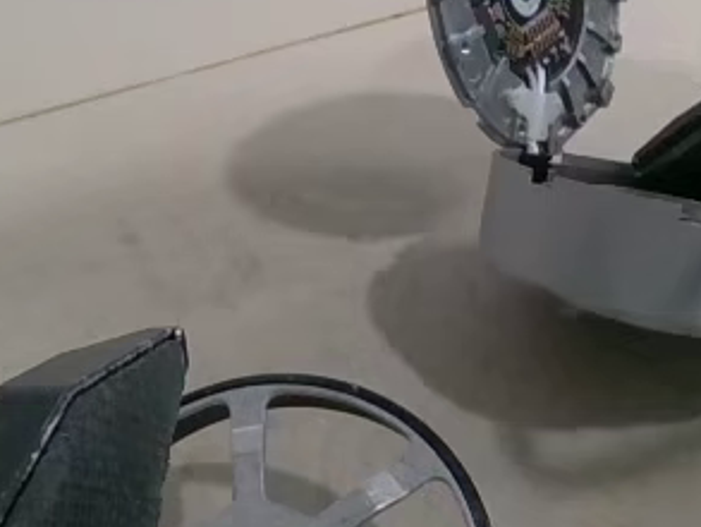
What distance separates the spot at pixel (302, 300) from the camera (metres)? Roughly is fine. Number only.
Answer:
0.26
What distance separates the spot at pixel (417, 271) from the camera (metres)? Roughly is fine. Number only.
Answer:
0.26
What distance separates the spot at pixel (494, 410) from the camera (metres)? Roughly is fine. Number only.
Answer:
0.22
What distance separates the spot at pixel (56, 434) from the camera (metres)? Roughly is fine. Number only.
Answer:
0.07
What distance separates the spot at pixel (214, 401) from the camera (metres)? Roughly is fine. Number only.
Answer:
0.16
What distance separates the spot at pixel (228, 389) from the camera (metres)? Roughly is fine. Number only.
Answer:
0.16
